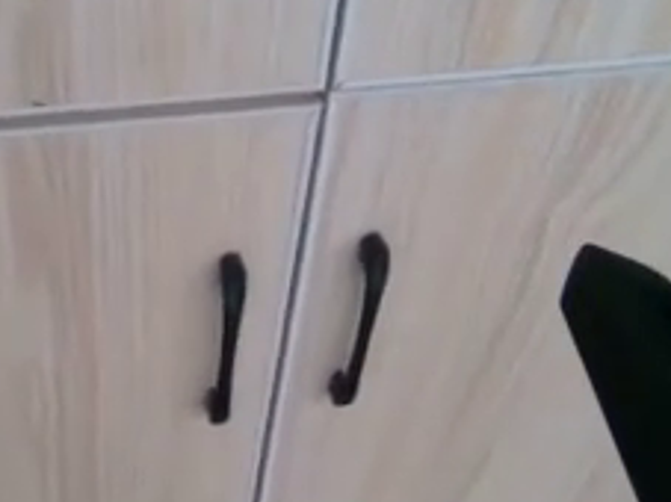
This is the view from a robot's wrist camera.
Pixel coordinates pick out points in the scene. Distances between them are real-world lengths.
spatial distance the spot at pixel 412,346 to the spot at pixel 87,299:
225 mm
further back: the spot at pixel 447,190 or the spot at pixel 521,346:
The spot at pixel 521,346
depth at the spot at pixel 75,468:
668 mm
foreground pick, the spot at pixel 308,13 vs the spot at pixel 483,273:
The spot at pixel 308,13
